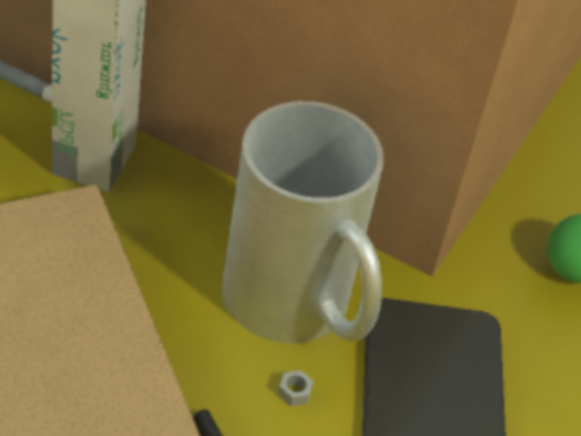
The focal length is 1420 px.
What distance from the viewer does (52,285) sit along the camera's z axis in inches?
29.32

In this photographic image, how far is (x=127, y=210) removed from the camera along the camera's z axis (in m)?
0.833

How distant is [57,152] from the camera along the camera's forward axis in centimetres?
82.9

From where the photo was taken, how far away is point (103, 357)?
0.719 metres

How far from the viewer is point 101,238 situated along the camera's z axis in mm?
771

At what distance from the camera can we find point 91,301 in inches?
29.18

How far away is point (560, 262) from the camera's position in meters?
0.821

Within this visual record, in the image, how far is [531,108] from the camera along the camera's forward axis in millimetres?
879

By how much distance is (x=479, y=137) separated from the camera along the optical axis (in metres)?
0.756
